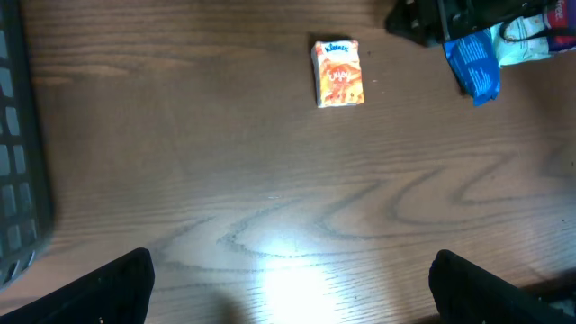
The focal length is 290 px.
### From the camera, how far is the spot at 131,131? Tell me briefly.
The spot at 131,131 sits 333mm from the camera.

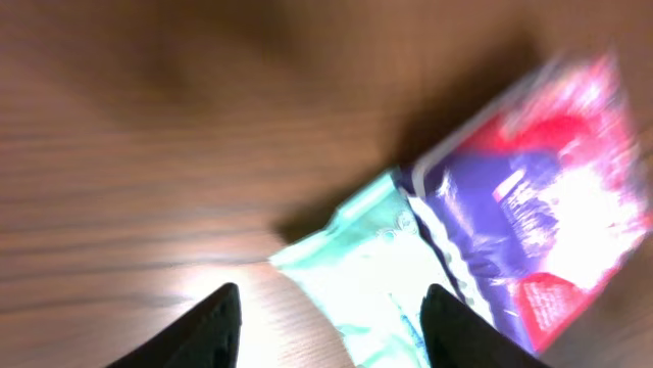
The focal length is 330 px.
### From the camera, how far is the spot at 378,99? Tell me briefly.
The spot at 378,99 sits 210mm from the camera.

